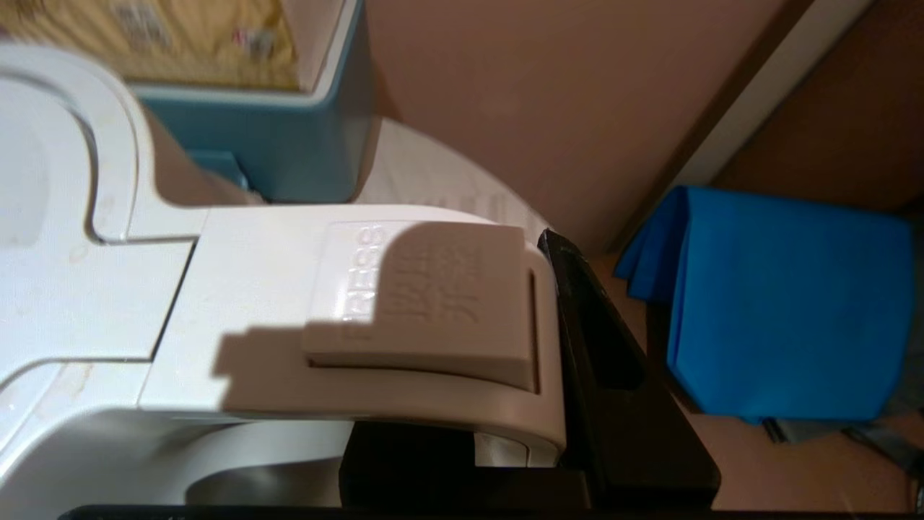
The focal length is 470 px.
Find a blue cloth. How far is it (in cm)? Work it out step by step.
Location: (779, 304)
Opposite edges: (746, 420), (777, 197)
Apparent span = sqrt((777 - 746)^2 + (420 - 197)^2) = 225 px
Real span: about 25.3 cm
Depth = focal length * real span / apparent span = 470 * 25.3 / 225 = 52.8 cm
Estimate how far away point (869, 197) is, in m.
0.549
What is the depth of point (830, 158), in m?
0.501
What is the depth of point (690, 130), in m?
0.512
